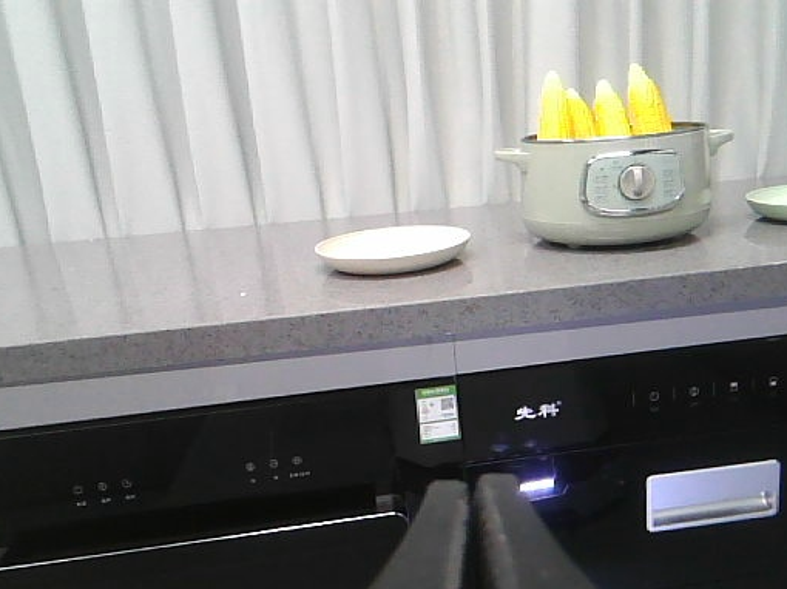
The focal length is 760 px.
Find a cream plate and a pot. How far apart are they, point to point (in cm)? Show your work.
Cream plate: pixel (383, 245), depth ≈ 98.3 cm
Pot: pixel (605, 191), depth ≈ 91.6 cm
Offset across the image ≈ 27.9 cm
Depth offset = 98.3 - 91.6 = 6.7 cm
Straight-line distance = √(offset across the image² + depth offset²) = √(27.9² + 6.7²) = 28.7 cm
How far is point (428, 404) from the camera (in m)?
0.85
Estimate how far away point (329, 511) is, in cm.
87.2
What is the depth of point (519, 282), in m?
0.84
